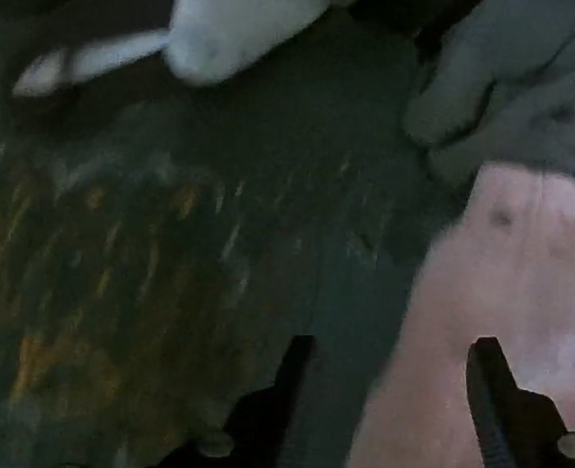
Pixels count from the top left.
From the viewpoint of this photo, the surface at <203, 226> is 20 cm away.
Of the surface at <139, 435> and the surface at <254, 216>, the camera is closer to the surface at <139, 435>.
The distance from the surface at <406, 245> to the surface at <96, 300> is 13 cm.
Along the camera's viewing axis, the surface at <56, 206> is 20 cm out.
